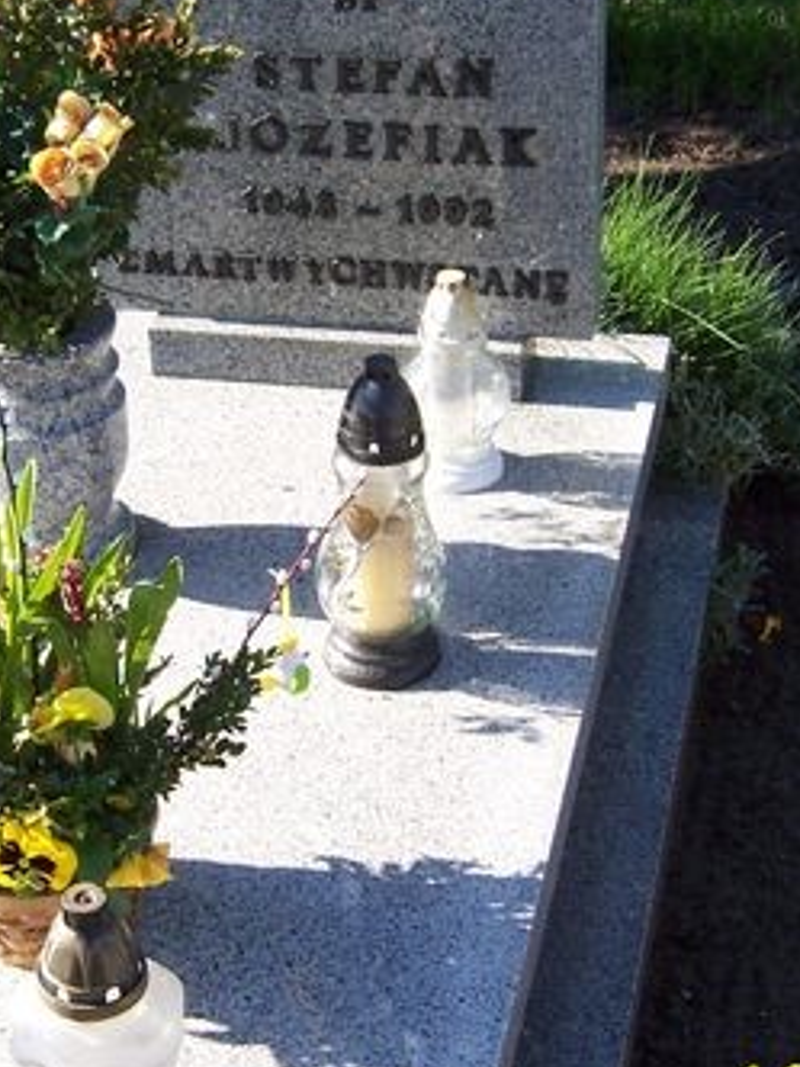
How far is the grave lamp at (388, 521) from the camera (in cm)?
185.1
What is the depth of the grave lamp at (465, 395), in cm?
215.4
